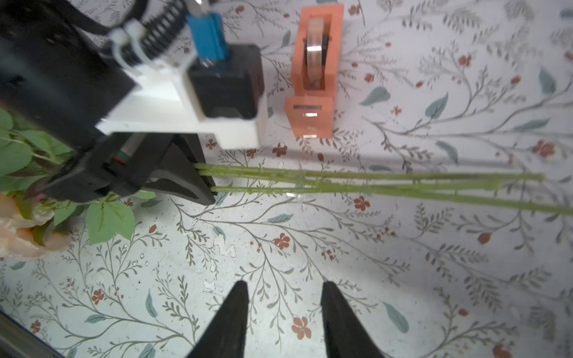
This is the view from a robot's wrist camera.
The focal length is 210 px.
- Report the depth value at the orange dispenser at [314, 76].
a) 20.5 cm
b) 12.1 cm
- a) 20.5 cm
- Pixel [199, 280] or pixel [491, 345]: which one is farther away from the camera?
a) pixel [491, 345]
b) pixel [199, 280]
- b) pixel [199, 280]
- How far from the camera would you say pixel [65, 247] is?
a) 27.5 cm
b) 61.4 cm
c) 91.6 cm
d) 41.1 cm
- a) 27.5 cm
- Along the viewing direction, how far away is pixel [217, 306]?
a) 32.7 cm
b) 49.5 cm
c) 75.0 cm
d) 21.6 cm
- d) 21.6 cm
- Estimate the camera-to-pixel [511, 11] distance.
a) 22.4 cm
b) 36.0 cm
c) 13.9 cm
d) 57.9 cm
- a) 22.4 cm
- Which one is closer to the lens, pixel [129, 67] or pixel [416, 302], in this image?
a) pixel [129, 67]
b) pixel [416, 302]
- a) pixel [129, 67]
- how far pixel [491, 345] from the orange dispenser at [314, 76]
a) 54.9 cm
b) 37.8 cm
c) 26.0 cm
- c) 26.0 cm
